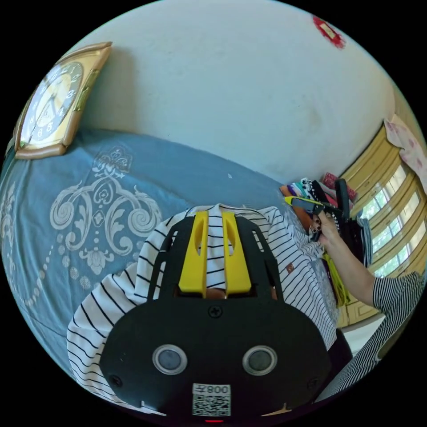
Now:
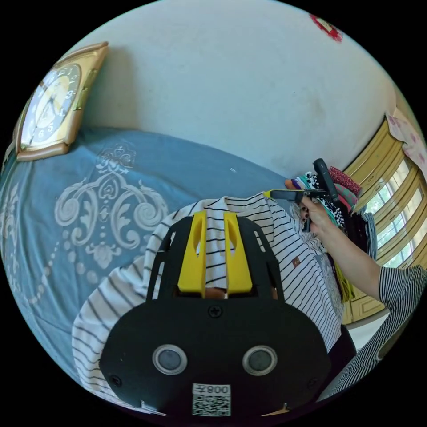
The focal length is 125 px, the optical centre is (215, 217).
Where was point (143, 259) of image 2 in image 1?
[135, 266]
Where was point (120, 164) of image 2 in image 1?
[116, 168]
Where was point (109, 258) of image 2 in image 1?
[102, 264]
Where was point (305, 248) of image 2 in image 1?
[300, 254]
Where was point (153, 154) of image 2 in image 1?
[149, 159]
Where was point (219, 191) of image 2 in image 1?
[214, 197]
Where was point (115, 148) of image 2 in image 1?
[112, 151]
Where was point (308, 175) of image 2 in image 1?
[304, 182]
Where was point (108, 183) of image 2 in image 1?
[103, 187]
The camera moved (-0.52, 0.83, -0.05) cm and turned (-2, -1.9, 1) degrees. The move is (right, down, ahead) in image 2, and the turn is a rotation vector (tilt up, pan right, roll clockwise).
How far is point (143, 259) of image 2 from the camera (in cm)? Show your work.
In image 1: (135, 266)
Lens distortion: too large to triangulate
Depth ≈ 20.6 cm
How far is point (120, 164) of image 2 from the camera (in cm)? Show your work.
In image 1: (116, 168)
Lens distortion: too large to triangulate
Depth ≈ 30.9 cm
